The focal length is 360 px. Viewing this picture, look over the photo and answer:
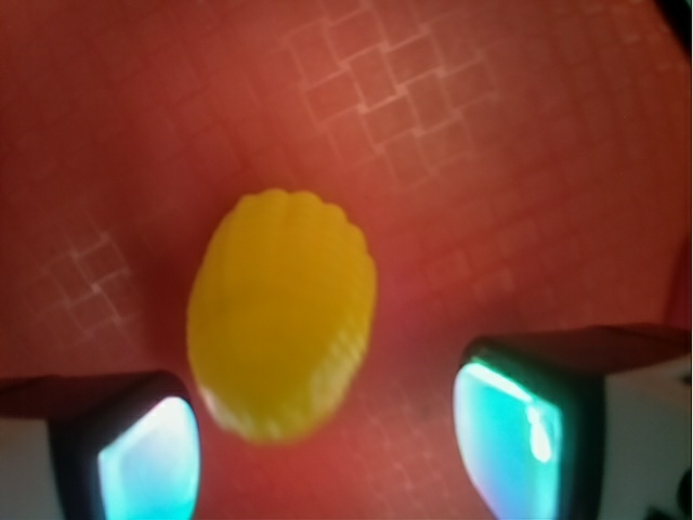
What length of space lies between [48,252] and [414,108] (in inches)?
3.04

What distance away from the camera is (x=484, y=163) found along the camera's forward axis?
69mm

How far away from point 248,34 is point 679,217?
0.334ft

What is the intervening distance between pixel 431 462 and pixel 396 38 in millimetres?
94

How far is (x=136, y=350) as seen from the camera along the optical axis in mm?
74

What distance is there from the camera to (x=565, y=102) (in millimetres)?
67

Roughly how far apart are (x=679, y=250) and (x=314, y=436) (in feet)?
0.322

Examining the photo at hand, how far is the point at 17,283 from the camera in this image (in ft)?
0.227

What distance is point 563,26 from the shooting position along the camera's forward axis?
64mm

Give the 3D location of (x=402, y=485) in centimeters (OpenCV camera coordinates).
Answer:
(1.9, 5.6, 8.8)

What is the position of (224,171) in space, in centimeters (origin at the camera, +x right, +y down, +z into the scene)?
(-2.0, -1.8, 6.7)

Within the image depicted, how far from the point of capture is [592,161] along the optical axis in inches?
2.78

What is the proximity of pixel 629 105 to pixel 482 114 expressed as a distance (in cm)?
3.4

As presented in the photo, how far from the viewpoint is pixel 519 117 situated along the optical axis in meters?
0.068

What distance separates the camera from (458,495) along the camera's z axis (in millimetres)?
91

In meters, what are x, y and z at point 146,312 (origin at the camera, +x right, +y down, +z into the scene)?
(-0.038, 0.010, 0.072)

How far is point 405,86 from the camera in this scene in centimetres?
6.5

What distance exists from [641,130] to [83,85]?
0.112 metres
